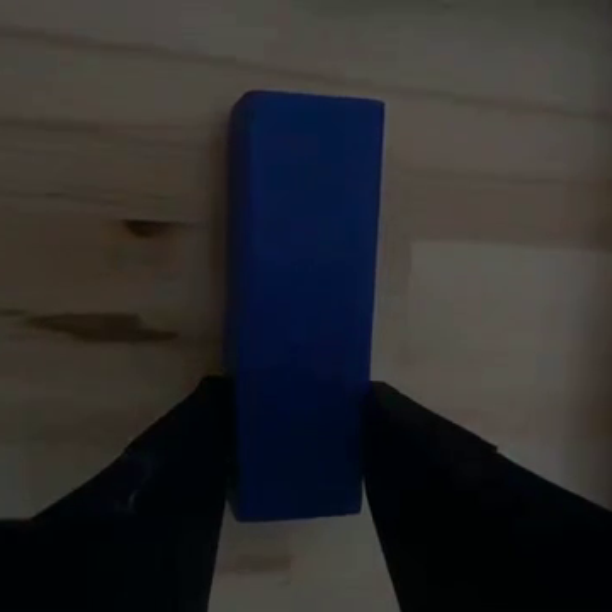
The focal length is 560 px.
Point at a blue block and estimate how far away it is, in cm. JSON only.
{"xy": [306, 138], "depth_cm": 9.2}
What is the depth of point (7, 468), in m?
0.09
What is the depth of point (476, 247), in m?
0.11
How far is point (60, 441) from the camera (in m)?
0.09
